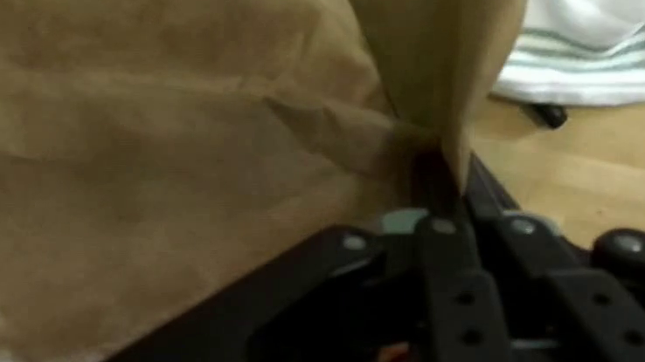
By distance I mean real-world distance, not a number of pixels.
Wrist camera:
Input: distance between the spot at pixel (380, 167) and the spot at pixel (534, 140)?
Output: about 11.1 inches
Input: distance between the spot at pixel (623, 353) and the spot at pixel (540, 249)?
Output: about 1.4 inches
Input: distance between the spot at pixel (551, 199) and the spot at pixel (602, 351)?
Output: about 14.5 inches
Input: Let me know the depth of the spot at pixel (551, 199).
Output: about 17.2 inches
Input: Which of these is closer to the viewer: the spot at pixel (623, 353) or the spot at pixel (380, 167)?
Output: the spot at pixel (623, 353)
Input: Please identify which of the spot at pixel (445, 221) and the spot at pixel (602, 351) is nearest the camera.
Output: the spot at pixel (602, 351)
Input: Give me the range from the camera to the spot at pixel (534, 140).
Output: about 16.4 inches
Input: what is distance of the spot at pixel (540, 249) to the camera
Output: about 4.8 inches
